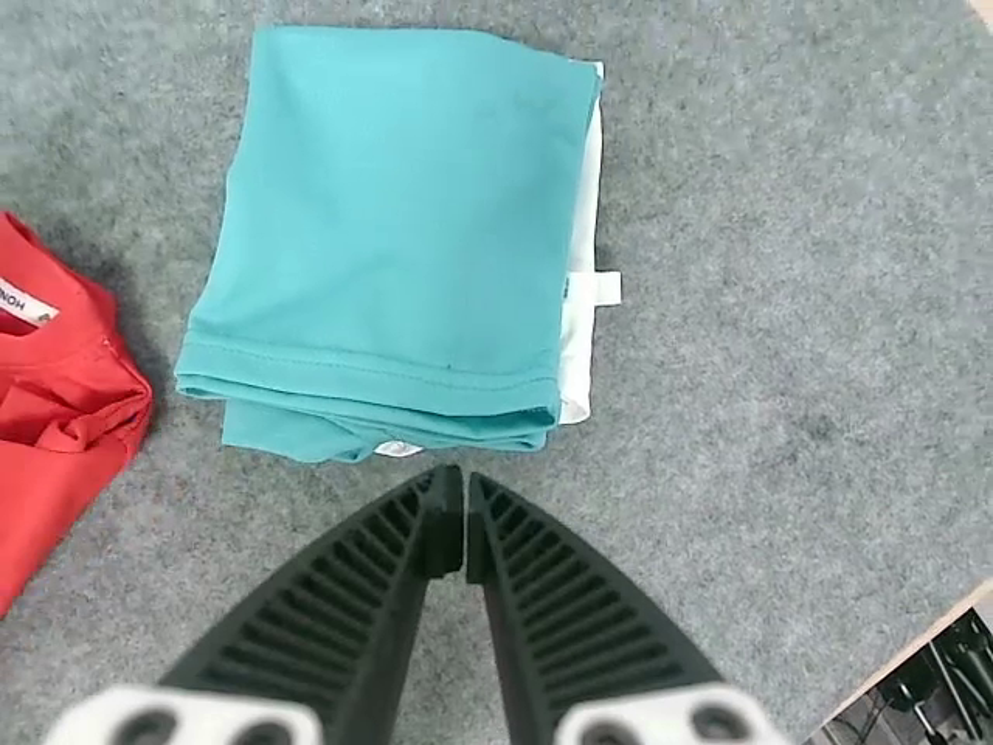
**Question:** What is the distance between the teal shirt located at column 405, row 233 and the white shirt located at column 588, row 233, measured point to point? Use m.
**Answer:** 0.076

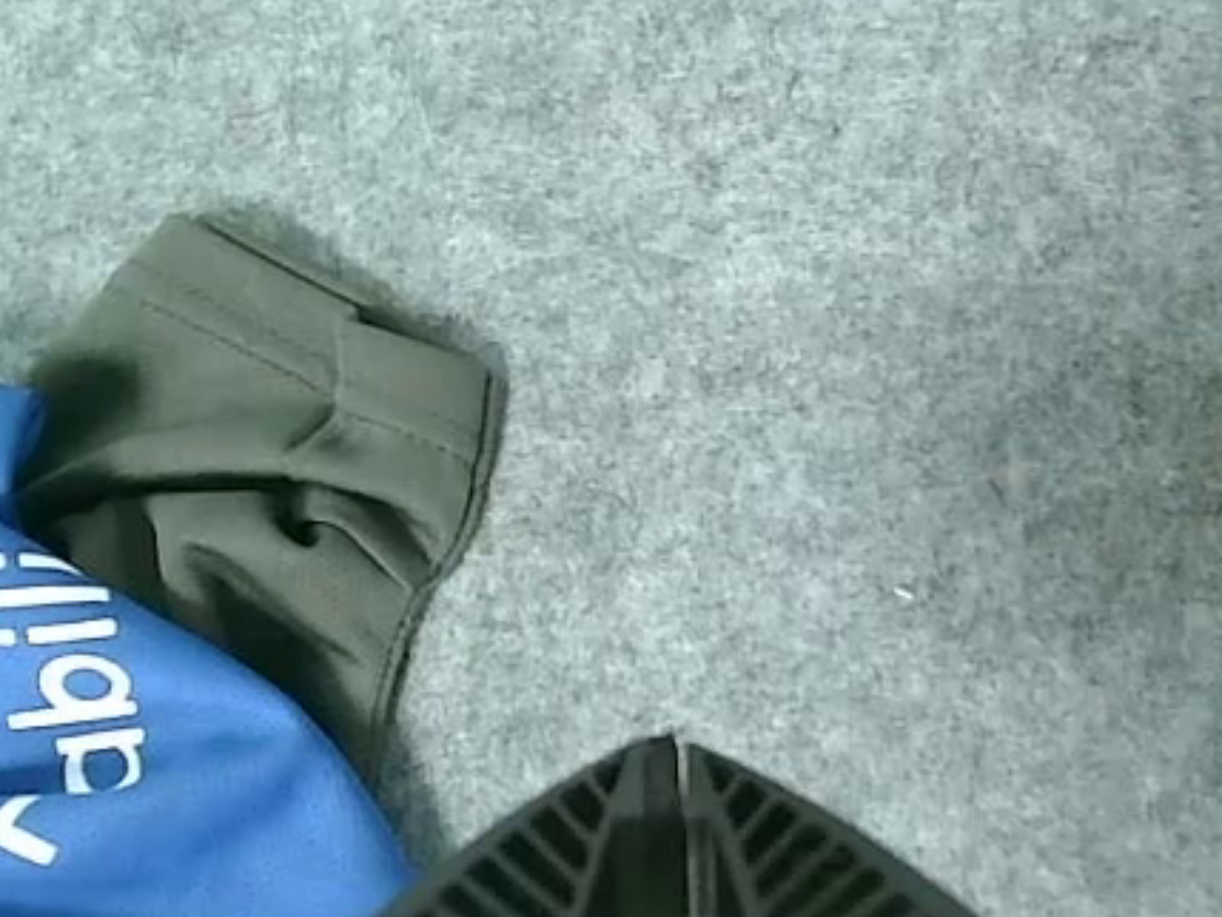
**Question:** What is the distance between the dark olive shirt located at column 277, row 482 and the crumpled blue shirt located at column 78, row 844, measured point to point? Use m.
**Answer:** 0.065

